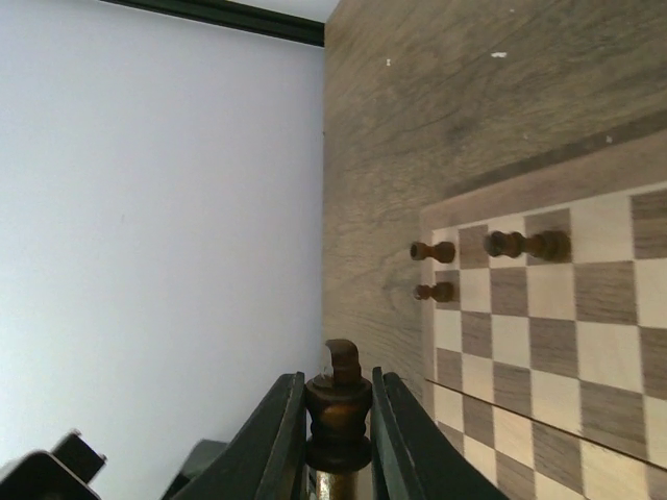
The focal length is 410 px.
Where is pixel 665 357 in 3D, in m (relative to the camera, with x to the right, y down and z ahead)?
(0.142, 0.046, 0.171)

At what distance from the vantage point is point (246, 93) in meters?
0.686

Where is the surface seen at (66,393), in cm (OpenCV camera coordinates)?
(-37.5, 20.2, 56.8)

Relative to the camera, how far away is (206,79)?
664mm

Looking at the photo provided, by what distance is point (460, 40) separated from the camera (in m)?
0.340

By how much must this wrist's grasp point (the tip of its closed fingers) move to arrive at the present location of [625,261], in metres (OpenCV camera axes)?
(0.135, -0.029, 0.092)

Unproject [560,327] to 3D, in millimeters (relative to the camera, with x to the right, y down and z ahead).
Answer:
(123, 42, 218)

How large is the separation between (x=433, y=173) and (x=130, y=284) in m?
0.473

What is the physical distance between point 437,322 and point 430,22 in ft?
0.919

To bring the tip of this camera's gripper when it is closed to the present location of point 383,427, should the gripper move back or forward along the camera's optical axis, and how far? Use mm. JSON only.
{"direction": "back", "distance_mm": 25}

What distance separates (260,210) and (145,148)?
0.655 ft

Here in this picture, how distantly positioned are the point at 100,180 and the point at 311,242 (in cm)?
33.9

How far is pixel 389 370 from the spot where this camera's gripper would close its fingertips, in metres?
0.365

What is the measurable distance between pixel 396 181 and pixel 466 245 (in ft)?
0.535

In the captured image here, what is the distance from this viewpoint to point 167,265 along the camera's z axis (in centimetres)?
62.4

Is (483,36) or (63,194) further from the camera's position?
(63,194)

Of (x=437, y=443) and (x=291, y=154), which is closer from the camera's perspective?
(x=437, y=443)

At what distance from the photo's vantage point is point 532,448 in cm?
23.2

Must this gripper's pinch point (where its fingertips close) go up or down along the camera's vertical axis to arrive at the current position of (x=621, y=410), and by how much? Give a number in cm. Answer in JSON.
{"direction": "down", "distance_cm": 4.0}

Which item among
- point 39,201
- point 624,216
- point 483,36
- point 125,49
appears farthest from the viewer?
point 125,49

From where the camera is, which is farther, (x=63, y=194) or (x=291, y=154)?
(x=291, y=154)

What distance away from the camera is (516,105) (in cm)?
28.3

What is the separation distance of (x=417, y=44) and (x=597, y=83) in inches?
8.58

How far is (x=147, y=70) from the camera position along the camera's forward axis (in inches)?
24.92

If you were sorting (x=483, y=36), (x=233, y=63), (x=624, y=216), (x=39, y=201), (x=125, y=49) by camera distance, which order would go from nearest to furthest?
1. (x=624, y=216)
2. (x=483, y=36)
3. (x=39, y=201)
4. (x=125, y=49)
5. (x=233, y=63)

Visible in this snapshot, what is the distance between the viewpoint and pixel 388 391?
7.8 centimetres

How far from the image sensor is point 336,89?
2.007 ft
